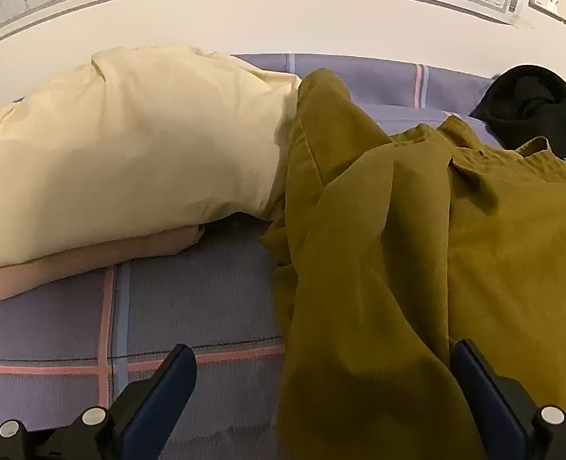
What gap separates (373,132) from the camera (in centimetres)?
16.8

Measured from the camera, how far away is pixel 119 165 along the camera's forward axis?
154mm

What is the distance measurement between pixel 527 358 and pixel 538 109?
33.4 cm

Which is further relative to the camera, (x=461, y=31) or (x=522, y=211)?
(x=461, y=31)

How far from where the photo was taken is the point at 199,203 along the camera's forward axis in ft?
0.56

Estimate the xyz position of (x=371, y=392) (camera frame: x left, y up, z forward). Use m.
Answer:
(-0.024, -0.045, 0.085)

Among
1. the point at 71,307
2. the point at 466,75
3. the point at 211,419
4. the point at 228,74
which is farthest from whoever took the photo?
the point at 466,75

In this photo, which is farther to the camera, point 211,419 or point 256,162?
point 256,162

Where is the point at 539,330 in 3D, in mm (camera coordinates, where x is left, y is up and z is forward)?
(-103, -39, 105)

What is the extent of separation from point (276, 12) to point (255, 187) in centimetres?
22.9

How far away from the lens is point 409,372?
0.08 m

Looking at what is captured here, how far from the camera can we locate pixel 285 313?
0.16m

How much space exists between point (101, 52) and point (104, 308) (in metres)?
0.21

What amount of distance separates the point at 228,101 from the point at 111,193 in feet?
0.30

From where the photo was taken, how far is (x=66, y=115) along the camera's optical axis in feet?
0.59

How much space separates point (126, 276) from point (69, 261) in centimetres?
3.5

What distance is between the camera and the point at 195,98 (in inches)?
7.38

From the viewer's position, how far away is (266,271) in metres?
0.18

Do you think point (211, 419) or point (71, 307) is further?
point (71, 307)

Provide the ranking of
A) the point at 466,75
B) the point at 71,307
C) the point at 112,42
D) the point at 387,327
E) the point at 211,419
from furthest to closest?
the point at 466,75 > the point at 112,42 > the point at 71,307 > the point at 211,419 > the point at 387,327

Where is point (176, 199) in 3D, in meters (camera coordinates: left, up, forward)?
(0.053, 0.015, 0.164)

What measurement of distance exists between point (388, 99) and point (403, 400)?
0.35 metres

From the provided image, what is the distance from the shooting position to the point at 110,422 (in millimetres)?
63
